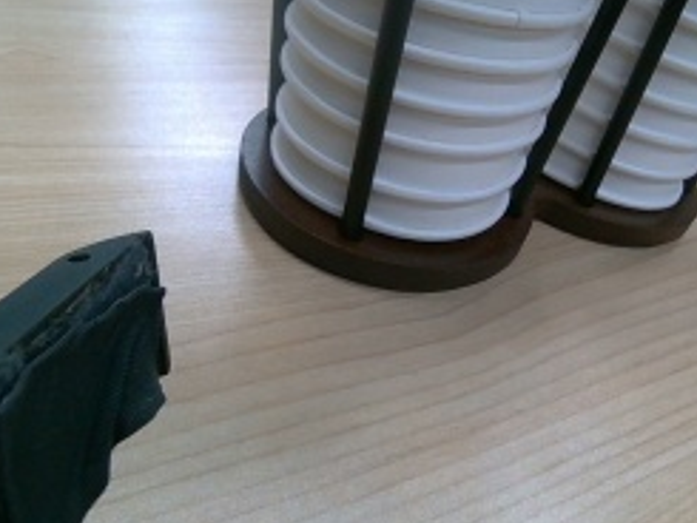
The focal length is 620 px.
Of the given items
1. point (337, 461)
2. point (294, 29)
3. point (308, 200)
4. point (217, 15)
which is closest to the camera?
point (337, 461)

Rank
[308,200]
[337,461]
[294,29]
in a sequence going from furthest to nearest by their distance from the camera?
[308,200] → [294,29] → [337,461]

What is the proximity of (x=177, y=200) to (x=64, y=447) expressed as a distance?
14.3 cm

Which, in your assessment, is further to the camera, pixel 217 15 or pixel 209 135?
pixel 217 15

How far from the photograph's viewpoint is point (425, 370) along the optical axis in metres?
0.170

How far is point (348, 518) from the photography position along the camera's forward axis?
13.5 centimetres

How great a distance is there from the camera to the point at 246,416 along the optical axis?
0.492 ft

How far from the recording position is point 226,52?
295mm

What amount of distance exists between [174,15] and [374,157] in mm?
197

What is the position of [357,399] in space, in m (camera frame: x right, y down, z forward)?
(0.003, 0.035, 0.159)

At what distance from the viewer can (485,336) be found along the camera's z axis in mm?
185

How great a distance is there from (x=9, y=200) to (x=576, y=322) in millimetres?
178

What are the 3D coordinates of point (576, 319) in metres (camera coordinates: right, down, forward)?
(0.075, 0.019, 0.199)

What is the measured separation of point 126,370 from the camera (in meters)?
0.082

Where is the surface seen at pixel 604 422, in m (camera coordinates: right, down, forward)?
(0.072, 0.045, 0.168)

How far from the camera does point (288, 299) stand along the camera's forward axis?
7.14 inches

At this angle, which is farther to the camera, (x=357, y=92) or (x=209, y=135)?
(x=209, y=135)

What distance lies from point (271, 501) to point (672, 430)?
11.5cm

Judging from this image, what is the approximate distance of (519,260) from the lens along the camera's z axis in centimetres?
21.7

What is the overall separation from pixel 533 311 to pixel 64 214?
0.484 feet

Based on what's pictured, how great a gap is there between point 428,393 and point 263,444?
0.150 ft

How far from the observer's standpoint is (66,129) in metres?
0.223
